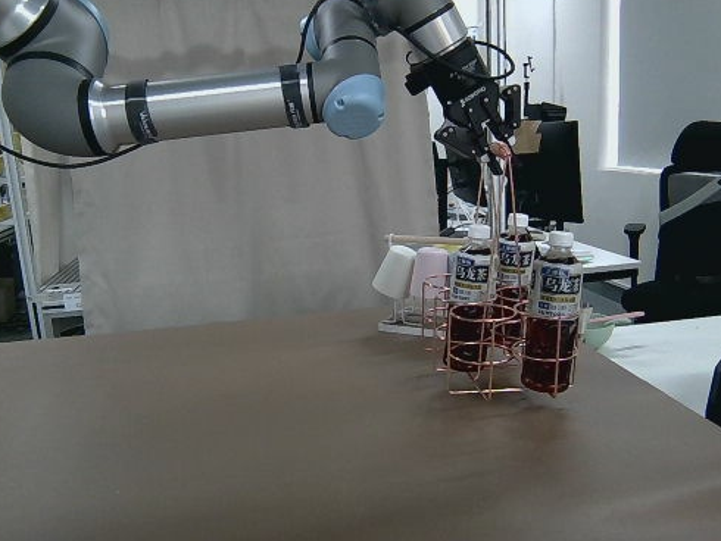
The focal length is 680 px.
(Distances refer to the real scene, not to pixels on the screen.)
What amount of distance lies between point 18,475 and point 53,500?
91 millimetres

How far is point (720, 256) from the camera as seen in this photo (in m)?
3.046

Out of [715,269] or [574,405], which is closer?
[574,405]

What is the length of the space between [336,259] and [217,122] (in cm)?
125.7

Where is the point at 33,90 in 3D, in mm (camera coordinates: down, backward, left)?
(-211, -797, 383)

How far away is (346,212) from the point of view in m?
2.045

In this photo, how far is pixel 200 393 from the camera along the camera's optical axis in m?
1.042

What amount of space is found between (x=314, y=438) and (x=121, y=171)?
133.6 centimetres

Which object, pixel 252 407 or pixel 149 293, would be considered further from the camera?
pixel 149 293

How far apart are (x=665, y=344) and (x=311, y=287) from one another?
102.1cm

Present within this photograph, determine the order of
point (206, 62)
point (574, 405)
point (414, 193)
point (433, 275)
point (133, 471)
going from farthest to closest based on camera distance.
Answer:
point (414, 193)
point (206, 62)
point (433, 275)
point (574, 405)
point (133, 471)

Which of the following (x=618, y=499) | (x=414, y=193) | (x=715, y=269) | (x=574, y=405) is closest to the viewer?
(x=618, y=499)

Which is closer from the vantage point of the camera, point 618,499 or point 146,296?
point 618,499

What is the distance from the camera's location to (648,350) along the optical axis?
1.411 m

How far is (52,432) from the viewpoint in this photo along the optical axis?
929 millimetres

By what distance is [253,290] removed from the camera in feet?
6.710

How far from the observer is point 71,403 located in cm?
102.9

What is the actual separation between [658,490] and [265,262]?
1.478 m

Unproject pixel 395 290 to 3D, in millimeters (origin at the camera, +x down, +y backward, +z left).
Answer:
(37, -1260, -64)

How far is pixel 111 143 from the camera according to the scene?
823 mm

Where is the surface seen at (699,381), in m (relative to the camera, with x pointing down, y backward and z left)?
(0.201, -1.229, -0.612)

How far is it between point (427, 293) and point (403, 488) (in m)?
0.524

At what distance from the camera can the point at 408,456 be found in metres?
0.809
